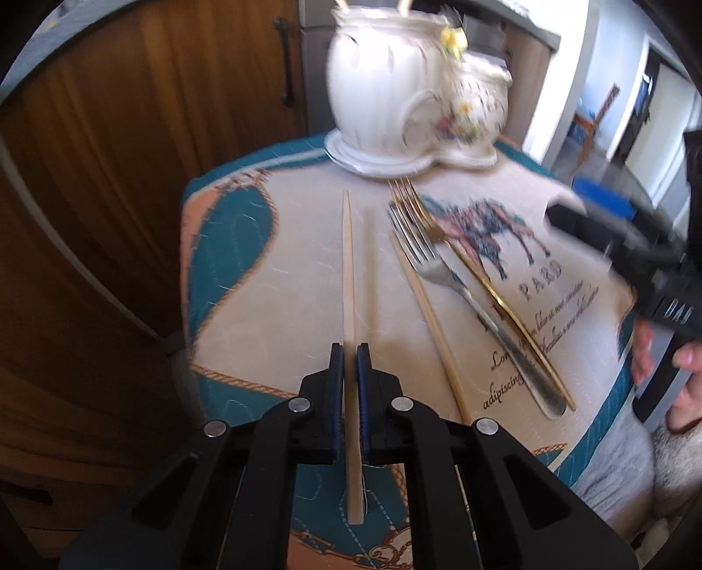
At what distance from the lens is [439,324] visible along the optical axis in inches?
6.19

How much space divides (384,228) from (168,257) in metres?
0.431

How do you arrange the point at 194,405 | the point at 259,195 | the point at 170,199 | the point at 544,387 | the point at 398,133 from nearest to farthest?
the point at 544,387 → the point at 398,133 → the point at 259,195 → the point at 170,199 → the point at 194,405

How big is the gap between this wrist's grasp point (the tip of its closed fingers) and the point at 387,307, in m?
0.047

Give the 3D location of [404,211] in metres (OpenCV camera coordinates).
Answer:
(0.046, -0.061, 0.210)

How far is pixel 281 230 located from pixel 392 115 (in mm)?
119

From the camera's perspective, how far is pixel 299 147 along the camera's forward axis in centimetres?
25.9

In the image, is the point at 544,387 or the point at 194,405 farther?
the point at 194,405

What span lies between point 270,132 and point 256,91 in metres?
0.081

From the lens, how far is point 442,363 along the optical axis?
0.144 m

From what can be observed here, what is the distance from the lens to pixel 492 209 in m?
0.219

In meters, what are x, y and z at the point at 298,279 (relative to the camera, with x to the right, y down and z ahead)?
(-0.032, -0.005, 0.172)

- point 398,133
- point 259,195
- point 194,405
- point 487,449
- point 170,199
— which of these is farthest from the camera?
point 194,405

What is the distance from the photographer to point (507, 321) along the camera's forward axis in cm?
15.7

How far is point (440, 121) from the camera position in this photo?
0.183 meters

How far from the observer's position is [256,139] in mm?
377

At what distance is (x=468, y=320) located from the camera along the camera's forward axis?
15.8 centimetres

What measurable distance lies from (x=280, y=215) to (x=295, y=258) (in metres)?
0.045

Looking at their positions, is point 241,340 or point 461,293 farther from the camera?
point 461,293

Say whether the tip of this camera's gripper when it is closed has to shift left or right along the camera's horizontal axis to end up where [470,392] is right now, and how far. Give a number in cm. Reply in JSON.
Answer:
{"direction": "right", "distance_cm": 7.0}

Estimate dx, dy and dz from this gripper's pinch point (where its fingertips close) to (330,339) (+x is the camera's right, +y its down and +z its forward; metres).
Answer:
(-0.009, -0.005, 0.020)

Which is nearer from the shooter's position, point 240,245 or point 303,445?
point 303,445

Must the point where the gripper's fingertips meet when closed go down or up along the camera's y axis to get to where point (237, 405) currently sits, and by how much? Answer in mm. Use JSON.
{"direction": "down", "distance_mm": 29}

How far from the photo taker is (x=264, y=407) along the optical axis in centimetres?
12.7

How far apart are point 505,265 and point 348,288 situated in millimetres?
125

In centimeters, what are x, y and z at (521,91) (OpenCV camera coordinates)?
(62.0, -70.0, 61.9)

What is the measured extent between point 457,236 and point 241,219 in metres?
0.171
